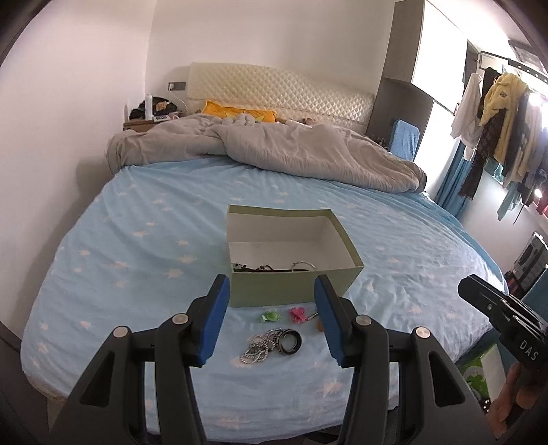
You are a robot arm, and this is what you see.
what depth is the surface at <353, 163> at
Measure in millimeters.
886 mm

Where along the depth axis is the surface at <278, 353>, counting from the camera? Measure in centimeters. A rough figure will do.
30 cm

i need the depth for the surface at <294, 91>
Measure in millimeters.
1546 mm

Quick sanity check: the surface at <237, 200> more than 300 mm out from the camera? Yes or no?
yes

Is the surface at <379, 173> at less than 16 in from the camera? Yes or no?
no

